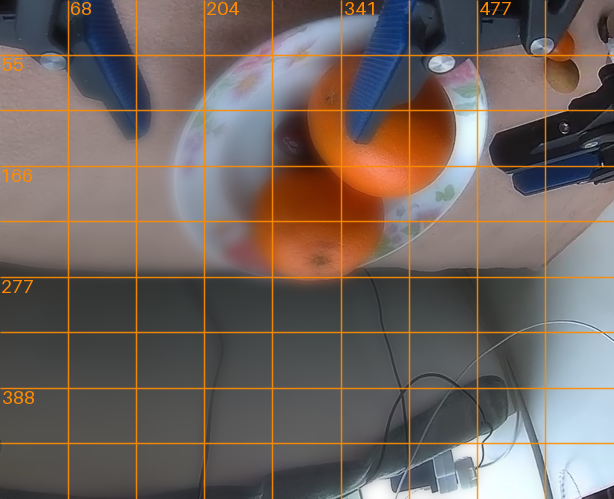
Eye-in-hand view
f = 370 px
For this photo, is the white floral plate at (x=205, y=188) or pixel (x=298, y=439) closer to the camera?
The white floral plate at (x=205, y=188)

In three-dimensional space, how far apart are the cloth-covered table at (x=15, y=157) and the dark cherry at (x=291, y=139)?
15.3 cm

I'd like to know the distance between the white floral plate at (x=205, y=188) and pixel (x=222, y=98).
5.5 cm

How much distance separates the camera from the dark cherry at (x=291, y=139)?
17.8 cm

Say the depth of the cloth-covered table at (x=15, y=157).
14.8 cm

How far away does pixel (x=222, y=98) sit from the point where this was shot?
13.9 cm

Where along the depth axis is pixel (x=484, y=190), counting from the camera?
29.7 cm

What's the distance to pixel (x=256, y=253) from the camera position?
23.4 cm

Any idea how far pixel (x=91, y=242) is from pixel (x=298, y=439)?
28.5 cm

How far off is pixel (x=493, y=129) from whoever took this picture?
23.8 cm

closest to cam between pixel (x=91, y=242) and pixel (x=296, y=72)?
Pixel (x=296, y=72)

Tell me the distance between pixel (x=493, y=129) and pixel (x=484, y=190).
7.2 cm

